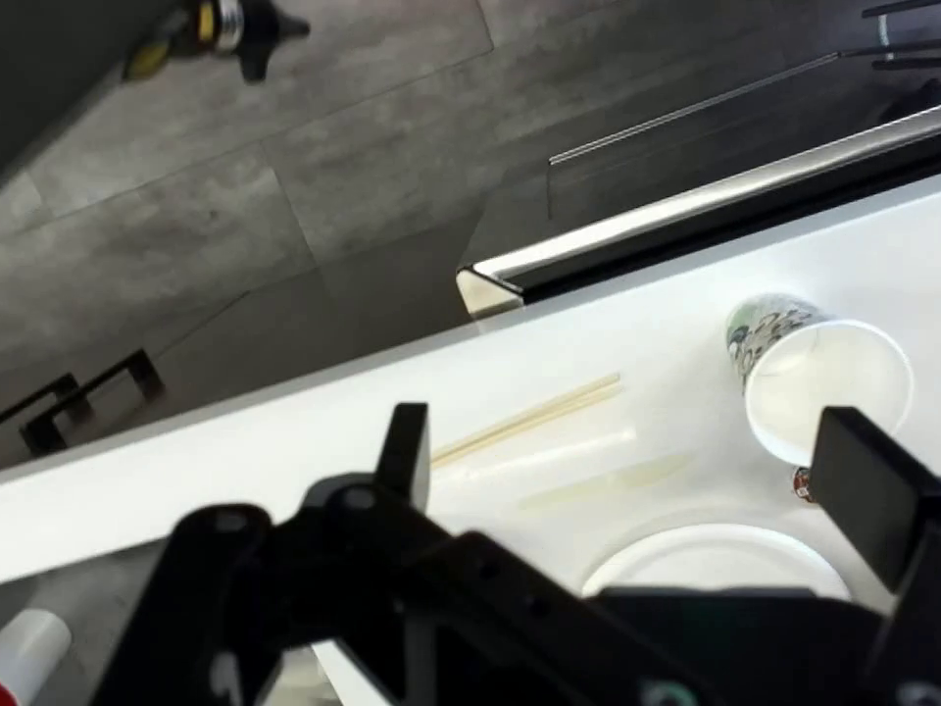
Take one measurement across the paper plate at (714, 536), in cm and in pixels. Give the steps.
Physical span: about 16.2 cm
Opposite edges: (608, 557), (829, 562)
Apparent span = sqrt((829 - 608)^2 + (562 - 557)^2) = 221 px
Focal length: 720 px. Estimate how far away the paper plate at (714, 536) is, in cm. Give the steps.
Distance from the camera = focal length * physical span / apparent span = 720 * 16.2 / 221 = 52.8 cm
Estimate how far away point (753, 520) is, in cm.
55.0
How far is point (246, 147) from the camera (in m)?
1.305
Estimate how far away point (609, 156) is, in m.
1.024
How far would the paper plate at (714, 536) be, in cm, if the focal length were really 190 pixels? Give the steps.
Distance from the camera = focal length * physical span / apparent span = 190 * 16.2 / 221 = 13.9 cm
